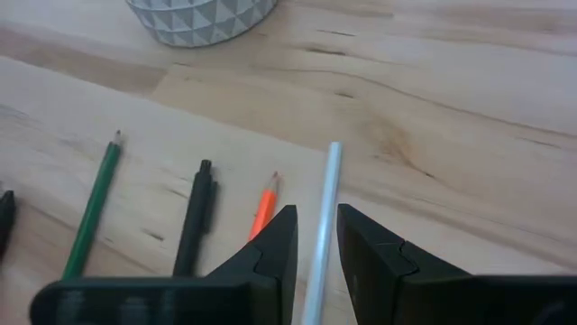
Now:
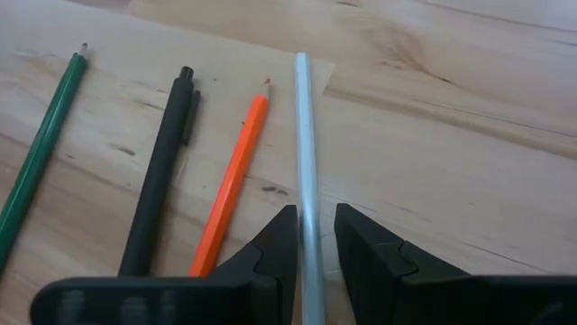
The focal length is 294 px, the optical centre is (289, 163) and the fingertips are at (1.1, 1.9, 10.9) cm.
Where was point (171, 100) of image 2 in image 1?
[194, 193]
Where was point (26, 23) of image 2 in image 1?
[68, 109]
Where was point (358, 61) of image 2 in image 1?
[353, 154]
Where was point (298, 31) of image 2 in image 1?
[303, 123]
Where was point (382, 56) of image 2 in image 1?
[374, 149]
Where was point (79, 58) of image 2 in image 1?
[115, 146]
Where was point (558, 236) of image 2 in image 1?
out of view
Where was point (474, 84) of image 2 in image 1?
[454, 180]
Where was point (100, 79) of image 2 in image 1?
[132, 165]
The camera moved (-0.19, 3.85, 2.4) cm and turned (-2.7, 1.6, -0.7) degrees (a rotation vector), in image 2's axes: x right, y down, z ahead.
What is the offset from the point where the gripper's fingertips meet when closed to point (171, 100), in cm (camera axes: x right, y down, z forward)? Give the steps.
Same point in image 1: (194, 193)
Lens distortion: small
Without the rotation = (194, 193) rotated by (2.7, -1.6, 0.7) degrees = (185, 178)
Disparity in y = 178 - 100 = 78 px
Pixels from centre = 178 - 163 = 15 px
Depth = (focal length * move down - pixels from centre * move ahead) / disparity = (294 * 3.85 - 15 * 2.4) / 78 = (1131.9 - 36) / 78 = 1095.9 / 78 = 14.1 cm
Right of the camera = (x - centre x) * depth / focal length = (171 - 289) * 14.1 / 294 = -5.7 cm
Down from the camera = (y - centre y) * depth / focal length = (100 - 163) * 14.1 / 294 = -3.0 cm
From the fingertips = (right, down, depth) - fingertips = (-5.7, -3.0, 14.1) - (1.1, 1.9, 10.9) = (-6.8, -4.9, 3.2) cm
Is that point where the fingertips would close? no
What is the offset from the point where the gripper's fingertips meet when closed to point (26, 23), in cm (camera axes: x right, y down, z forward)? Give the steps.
Same point in image 1: (68, 109)
Lens distortion: small
Without the rotation = (68, 109) rotated by (2.7, -1.6, 0.7) degrees = (53, 90)
Disparity in y = 90 - 23 = 67 px
Pixels from centre = 90 - 163 = -73 px
Depth = (focal length * move down - pixels from centre * move ahead) / disparity = (294 * 3.85 - (-73) * 2.4) / 67 = (1131.9 - (-175.2)) / 67 = 1307.1 / 67 = 19.5 cm
Right of the camera ≈ -17.6 cm
Down from the camera ≈ -9.3 cm
From the fingertips = (right, down, depth) - fingertips = (-17.6, -9.3, 19.5) - (1.1, 1.9, 10.9) = (-18.7, -11.2, 8.6) cm
Is that point where the fingertips would close? no
